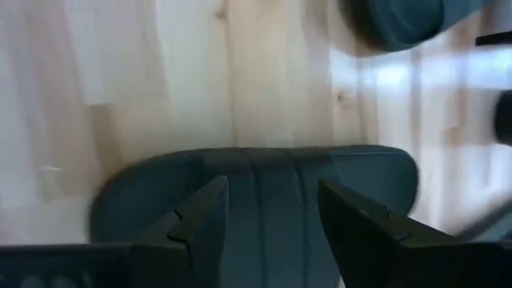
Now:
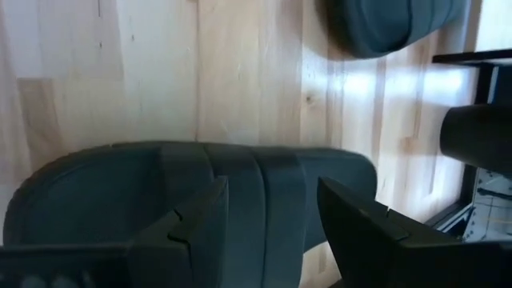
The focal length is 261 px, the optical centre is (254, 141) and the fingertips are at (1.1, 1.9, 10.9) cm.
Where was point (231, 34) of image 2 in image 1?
[259, 46]
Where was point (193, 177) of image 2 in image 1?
[235, 179]
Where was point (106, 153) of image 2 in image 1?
[161, 162]
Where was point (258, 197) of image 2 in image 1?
[295, 195]
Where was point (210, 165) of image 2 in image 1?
[250, 168]
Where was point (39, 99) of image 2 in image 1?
[105, 121]
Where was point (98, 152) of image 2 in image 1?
[154, 162]
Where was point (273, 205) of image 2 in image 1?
[309, 204]
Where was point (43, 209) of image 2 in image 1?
[115, 212]
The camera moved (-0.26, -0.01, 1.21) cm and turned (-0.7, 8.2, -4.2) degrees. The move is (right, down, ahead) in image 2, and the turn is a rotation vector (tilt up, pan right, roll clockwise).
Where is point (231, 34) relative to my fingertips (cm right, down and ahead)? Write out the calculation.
In image 1: (259, 46)
Lens distortion: small
With the camera's turn undone = (259, 46) rotated by (0.7, -8.2, 4.2) degrees = (229, 41)
Parallax in y = 41 - 34 = 7 px, too small to triangulate
Depth by eye ≈ 17.6 cm
Right of the camera = (x - centre x) · depth / focal length = (231 - 254) · 17.6 / 261 = -1.6 cm
Down from the camera = (y - centre y) · depth / focal length = (34 - 141) · 17.6 / 261 = -7.2 cm
Offset = (right, down, depth) - fingertips = (-1.6, -7.2, 17.6) - (1.1, 1.9, 10.9) = (-2.7, -9.1, 6.7) cm
Between the fingers? no
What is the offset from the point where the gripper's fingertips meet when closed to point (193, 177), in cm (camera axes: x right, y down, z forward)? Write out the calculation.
In image 1: (235, 179)
Lens distortion: small
With the camera's turn undone = (235, 179) rotated by (0.7, -8.2, 4.2) degrees = (194, 174)
Parallax in y = 174 - 177 = -3 px, too small to triangulate
Depth by eye ≈ 12.3 cm
Right of the camera = (x - centre x) · depth / focal length = (193 - 254) · 12.3 / 261 = -2.9 cm
Down from the camera = (y - centre y) · depth / focal length = (177 - 141) · 12.3 / 261 = 1.7 cm
Offset = (right, down, depth) - fingertips = (-2.9, 1.7, 12.3) - (1.1, 1.9, 10.9) = (-4.0, -0.2, 1.4) cm
Between the fingers? maybe
